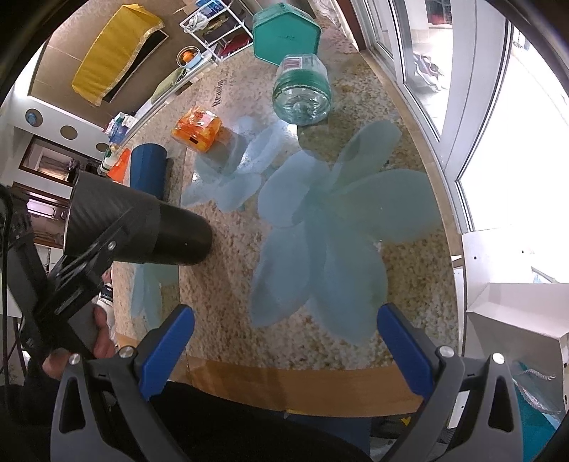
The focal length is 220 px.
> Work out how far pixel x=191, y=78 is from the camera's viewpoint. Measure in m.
Estimated at 1.215 meters.
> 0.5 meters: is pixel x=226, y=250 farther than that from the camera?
No
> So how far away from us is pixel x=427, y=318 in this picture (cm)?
14.8 centimeters from the camera.
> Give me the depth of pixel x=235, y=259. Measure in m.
Looks like 0.244 meters.
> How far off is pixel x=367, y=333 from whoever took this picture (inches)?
Approximately 6.7 inches.
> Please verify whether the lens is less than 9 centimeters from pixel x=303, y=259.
No
